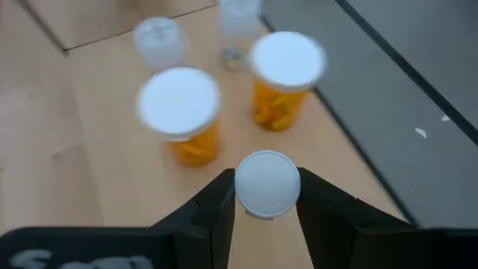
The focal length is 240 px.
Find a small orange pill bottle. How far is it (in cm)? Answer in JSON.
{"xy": [287, 60], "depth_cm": 14.7}
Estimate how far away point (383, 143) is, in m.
1.161
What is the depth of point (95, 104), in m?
0.210
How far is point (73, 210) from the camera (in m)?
0.214
